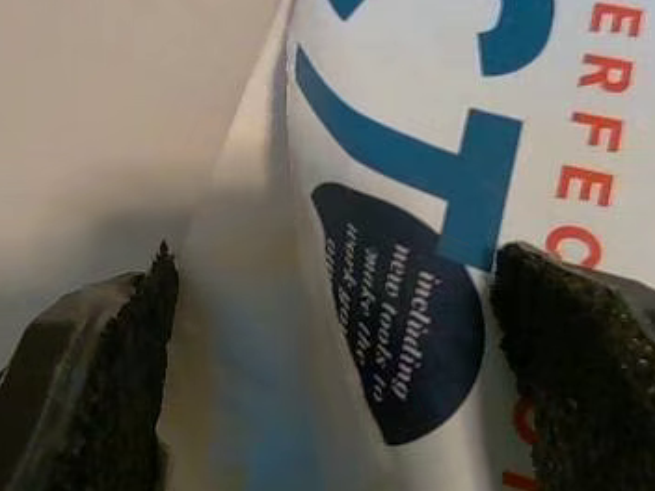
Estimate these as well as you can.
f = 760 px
camera-nearest of the spot at (253, 173) and the spot at (626, 443)	The spot at (626, 443).
viewer distance to the spot at (214, 238)	11 cm.
Euclidean the spot at (408, 153)–the spot at (453, 402)	4 cm.
viewer distance to the spot at (438, 80)	12 cm.
the spot at (276, 452) z-depth	10 cm.
depth at the spot at (408, 153)	11 cm.
depth to the spot at (453, 402)	10 cm.
